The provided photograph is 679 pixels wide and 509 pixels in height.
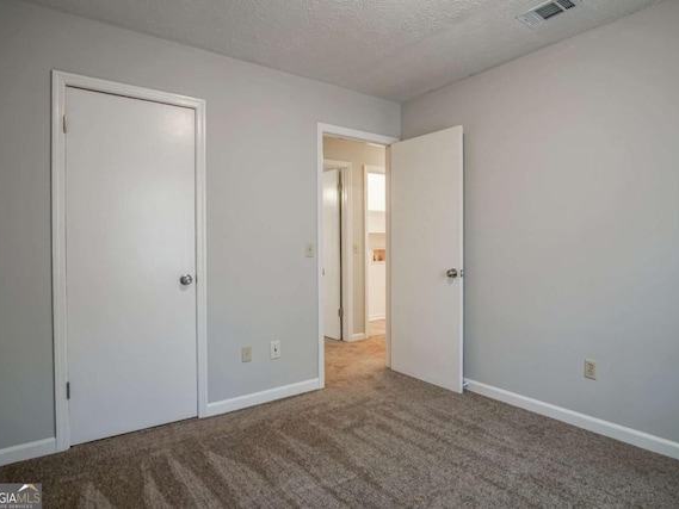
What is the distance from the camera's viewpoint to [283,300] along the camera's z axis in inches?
120

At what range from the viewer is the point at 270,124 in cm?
297

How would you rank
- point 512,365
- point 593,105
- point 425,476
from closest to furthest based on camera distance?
point 425,476, point 593,105, point 512,365

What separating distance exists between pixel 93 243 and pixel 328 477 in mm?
1800

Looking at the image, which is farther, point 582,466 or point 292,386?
point 292,386

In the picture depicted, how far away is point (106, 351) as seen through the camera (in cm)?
241

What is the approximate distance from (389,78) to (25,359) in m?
2.94

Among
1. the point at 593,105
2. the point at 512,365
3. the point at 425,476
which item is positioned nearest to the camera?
the point at 425,476

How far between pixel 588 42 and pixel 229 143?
2311mm

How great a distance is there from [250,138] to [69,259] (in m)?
1.33

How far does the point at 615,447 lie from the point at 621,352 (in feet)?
1.71

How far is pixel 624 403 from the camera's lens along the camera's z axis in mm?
2305

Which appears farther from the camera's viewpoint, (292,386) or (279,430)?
(292,386)

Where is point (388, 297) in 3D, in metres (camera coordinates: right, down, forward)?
(0.45, 0.39, 3.72)

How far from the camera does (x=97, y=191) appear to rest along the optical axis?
2.36 meters

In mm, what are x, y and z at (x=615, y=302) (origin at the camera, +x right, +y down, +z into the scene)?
(1594, 276, 2341)

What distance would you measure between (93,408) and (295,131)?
221cm

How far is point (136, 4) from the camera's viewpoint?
2.15 metres

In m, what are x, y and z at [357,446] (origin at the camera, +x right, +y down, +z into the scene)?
(0.10, 1.07, 2.28)

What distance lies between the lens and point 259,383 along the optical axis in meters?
2.95

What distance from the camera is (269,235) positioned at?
9.74ft

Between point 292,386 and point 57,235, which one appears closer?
point 57,235

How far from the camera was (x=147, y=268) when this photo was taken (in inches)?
99.0
